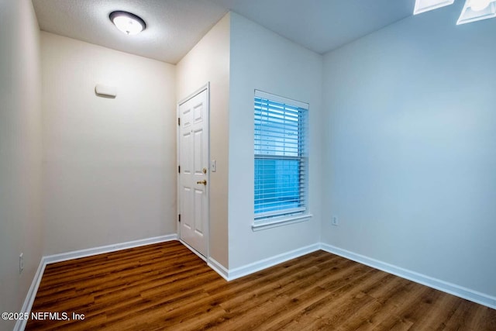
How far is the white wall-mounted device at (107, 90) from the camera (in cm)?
301.8
